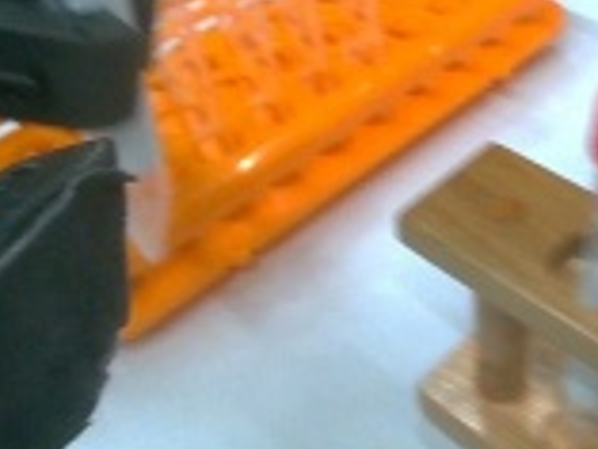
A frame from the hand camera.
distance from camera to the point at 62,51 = 16.2cm
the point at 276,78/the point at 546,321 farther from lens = the point at 276,78
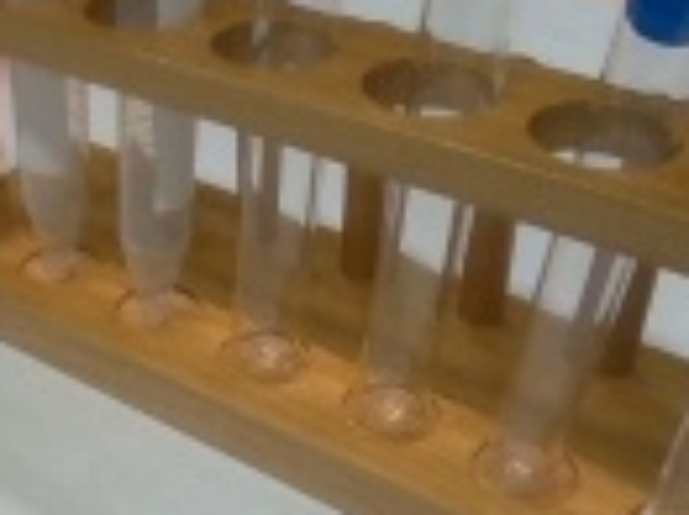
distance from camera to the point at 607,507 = 20.8cm
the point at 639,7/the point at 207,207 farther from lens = the point at 207,207
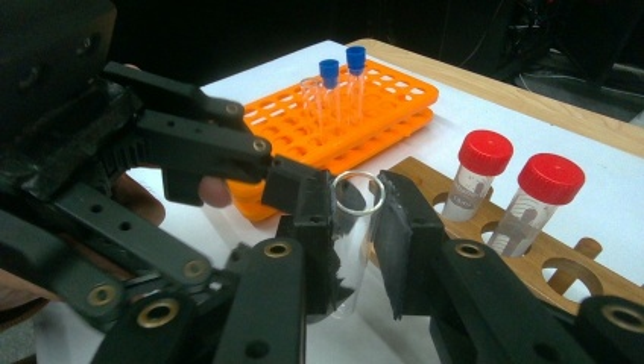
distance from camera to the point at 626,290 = 13.7cm
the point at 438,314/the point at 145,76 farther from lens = the point at 145,76
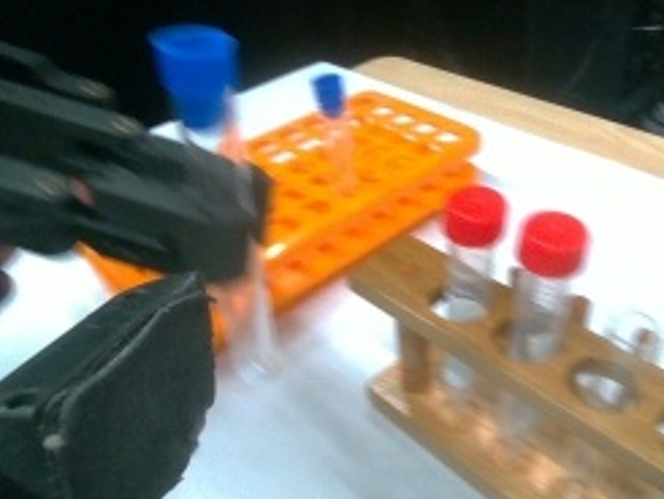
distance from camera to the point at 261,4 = 134.7cm
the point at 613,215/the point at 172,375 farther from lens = the point at 613,215
